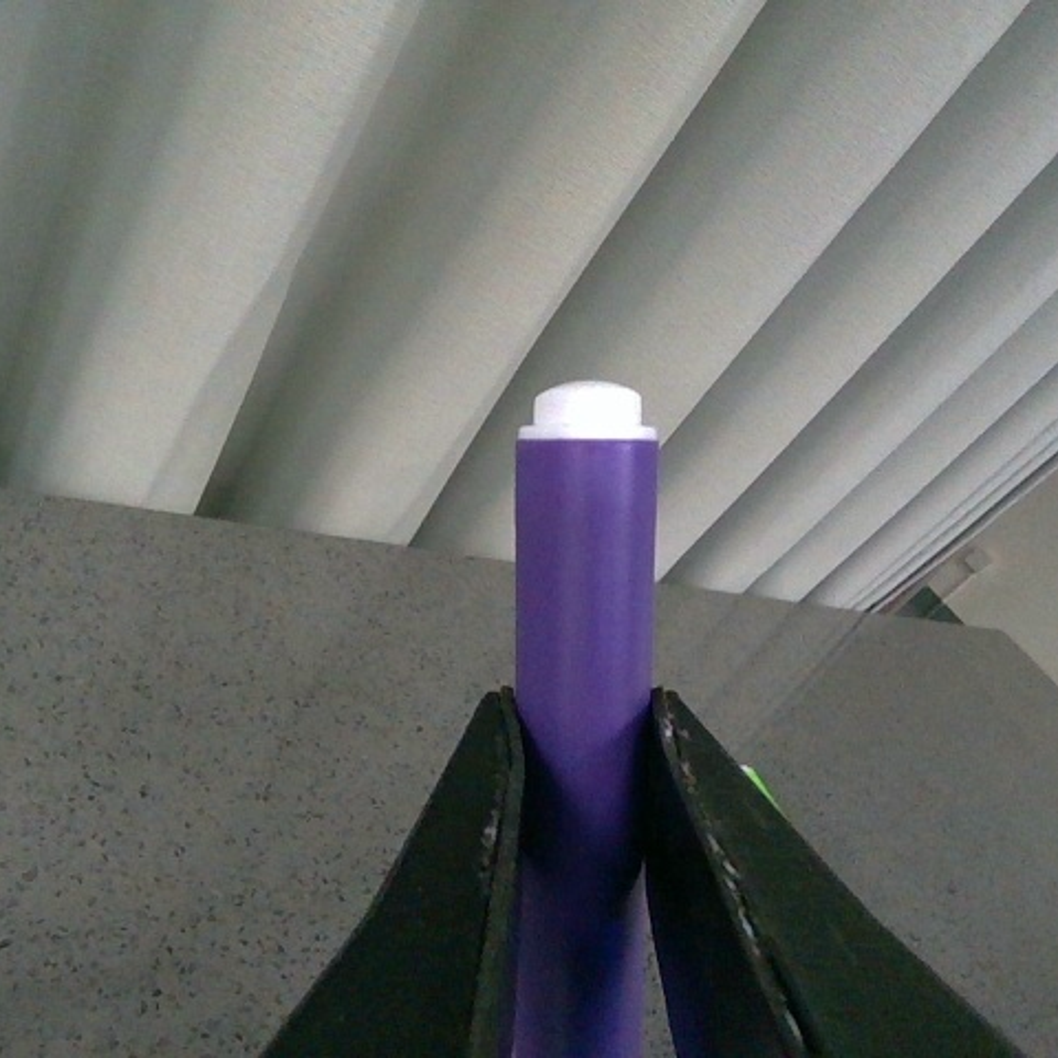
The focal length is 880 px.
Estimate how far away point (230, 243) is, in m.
0.331
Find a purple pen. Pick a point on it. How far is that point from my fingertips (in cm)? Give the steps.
Where the fingertips would meet: pixel (568, 726), depth: about 10.2 cm
Purple pen: pixel (587, 461), depth: about 8.6 cm
Forward = object depth - fingertip depth = 8.6 - 10.2 = -1.6 cm
Right of the fingertips: about 0.0 cm
Down from the fingertips: about -2.9 cm
Straight-line distance = sqrt(forward^2 + right^2 + down^2) = sqrt((-1.6)^2 + 0.0^2 + (-2.9)^2) = 3.3 cm
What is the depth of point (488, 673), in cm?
45.4
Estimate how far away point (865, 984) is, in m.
0.060
